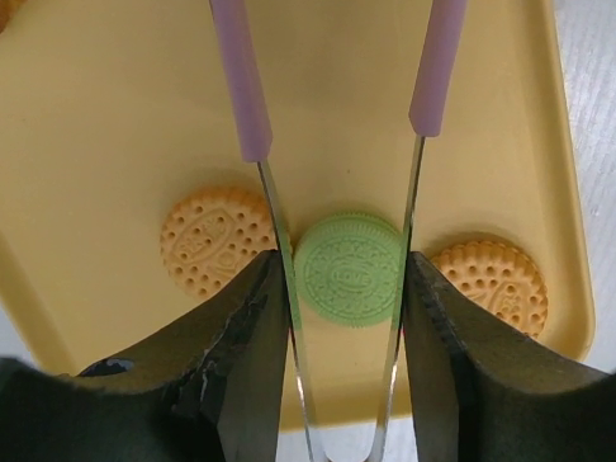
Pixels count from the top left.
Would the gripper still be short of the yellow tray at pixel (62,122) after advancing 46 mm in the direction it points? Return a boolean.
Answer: True
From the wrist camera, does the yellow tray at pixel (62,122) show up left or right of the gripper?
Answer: left
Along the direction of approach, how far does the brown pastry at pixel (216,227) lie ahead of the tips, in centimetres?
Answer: 3.6
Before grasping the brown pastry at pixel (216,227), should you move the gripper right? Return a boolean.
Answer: False
